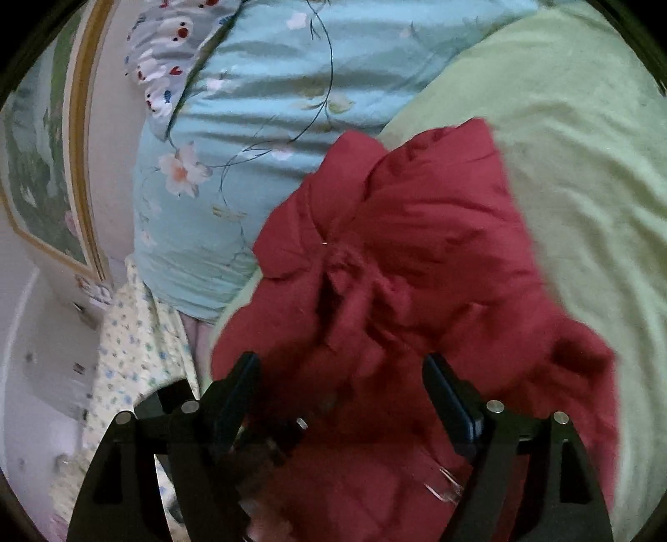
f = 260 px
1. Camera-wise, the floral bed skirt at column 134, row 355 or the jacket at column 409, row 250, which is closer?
jacket
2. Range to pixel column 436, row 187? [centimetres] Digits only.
13.5
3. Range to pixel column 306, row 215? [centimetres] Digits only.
31.8
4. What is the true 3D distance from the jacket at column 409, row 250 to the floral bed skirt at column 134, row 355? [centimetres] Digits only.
80.4
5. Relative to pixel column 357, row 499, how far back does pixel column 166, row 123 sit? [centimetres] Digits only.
11.4
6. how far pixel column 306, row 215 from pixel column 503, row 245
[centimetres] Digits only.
24.8
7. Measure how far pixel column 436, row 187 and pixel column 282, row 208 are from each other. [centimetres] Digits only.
27.0
